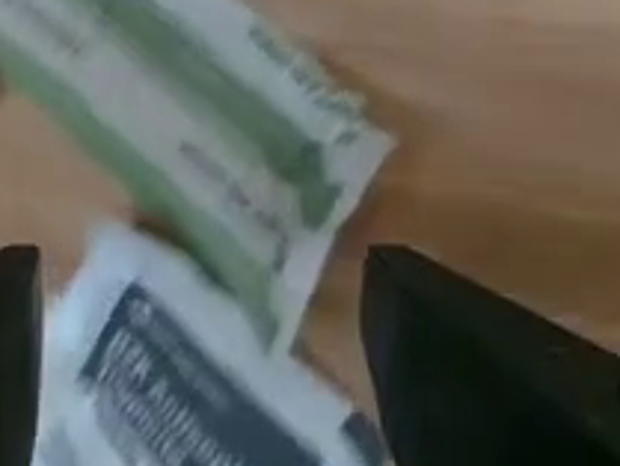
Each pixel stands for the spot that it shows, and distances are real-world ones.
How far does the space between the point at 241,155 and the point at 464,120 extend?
3.0 centimetres

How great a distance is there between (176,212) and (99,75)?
0.023 meters

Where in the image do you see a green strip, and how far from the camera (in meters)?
[152, 90], 0.134 meters

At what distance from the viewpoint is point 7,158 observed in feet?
0.499

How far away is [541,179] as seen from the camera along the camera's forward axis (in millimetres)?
112

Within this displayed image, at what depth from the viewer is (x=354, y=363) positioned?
12.9cm

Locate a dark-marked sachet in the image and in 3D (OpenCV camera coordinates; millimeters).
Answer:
(194, 428), at (-17, 28, 141)

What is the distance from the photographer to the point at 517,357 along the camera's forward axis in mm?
82

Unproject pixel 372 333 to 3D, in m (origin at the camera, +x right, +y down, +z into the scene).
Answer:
(0.006, 0.010, 0.107)

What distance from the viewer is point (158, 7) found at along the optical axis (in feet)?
0.427

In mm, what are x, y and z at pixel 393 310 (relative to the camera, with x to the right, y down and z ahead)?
(8, 7, 100)

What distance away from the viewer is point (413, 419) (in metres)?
0.098

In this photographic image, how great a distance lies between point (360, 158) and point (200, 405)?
44mm

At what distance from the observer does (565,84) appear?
0.355ft

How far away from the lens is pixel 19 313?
8.7 cm

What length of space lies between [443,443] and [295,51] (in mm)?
53
